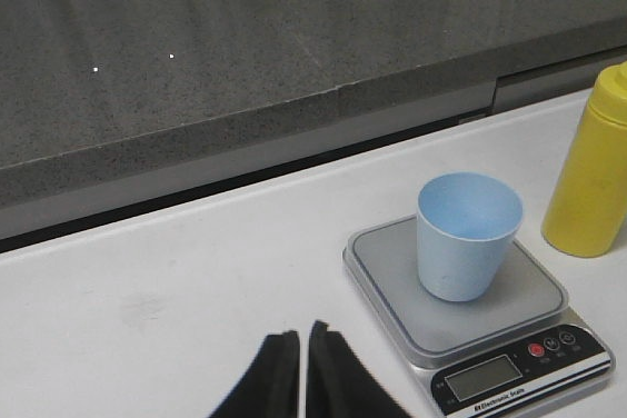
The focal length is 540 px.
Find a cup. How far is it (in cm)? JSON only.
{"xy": [469, 217], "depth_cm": 43.4}
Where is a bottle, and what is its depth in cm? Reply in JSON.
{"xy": [613, 150], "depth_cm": 42.8}
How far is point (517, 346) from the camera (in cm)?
42.3
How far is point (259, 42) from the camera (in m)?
0.66
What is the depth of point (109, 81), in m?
0.60
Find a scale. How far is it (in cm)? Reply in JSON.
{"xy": [498, 358], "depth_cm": 41.7}
